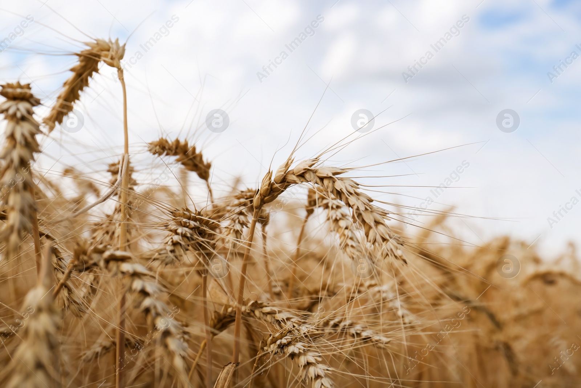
<question>Set the gripper width for the drooping wheat ear at (340, 192): how wide is it?</question>
<answer>about 1.2 cm</answer>
<question>Is the dry wheat husk at (84, 76) nearer the camera than the drooping wheat ear at (340, 192), or is it the reverse?</question>
<answer>the drooping wheat ear</answer>
<question>Looking at this photo, what's the depth of the wheat stem at (241, 288)?</question>
<answer>about 24.2 cm</answer>
